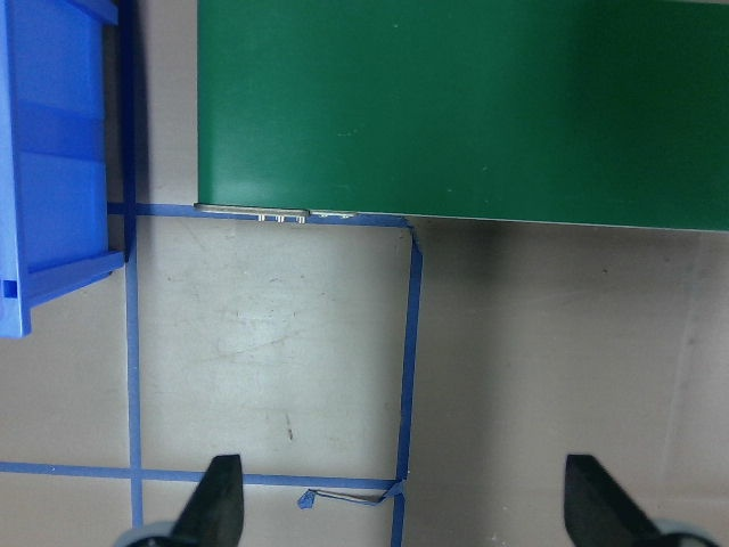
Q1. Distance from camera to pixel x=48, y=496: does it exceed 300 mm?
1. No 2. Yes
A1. 2. Yes

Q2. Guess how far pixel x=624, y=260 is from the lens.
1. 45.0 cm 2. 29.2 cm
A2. 1. 45.0 cm

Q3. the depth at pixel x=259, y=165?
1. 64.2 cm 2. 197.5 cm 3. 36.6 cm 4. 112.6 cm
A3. 3. 36.6 cm

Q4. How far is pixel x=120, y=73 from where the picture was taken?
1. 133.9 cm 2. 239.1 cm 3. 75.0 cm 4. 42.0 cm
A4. 4. 42.0 cm

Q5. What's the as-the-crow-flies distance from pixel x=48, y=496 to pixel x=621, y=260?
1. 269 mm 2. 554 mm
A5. 2. 554 mm

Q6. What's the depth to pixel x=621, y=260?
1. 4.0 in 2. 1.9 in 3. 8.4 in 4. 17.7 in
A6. 4. 17.7 in

